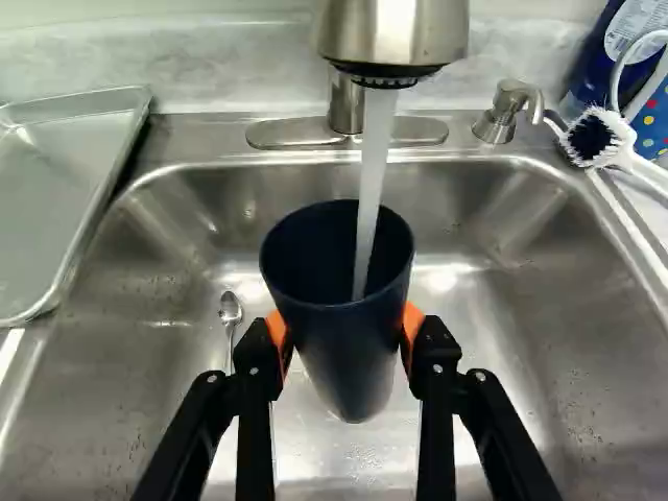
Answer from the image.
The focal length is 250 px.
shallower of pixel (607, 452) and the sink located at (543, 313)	Pixel (607, 452).
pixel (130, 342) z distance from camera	24.5 cm.
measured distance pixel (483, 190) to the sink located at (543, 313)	18.6 cm.
